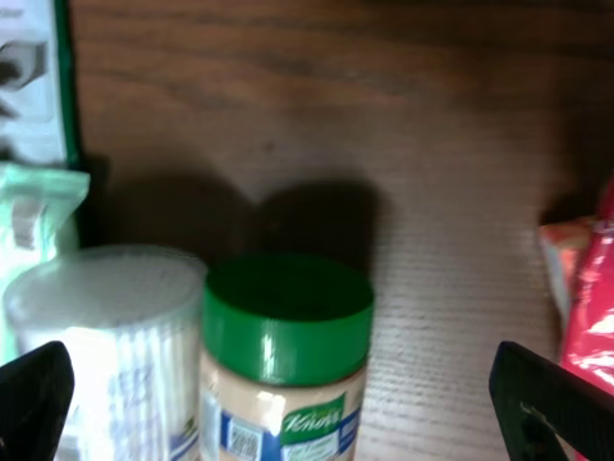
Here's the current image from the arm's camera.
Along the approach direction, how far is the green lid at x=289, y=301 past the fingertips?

Around 1.9 inches to go.

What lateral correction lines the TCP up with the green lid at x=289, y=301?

0.2 inches to the right or so.

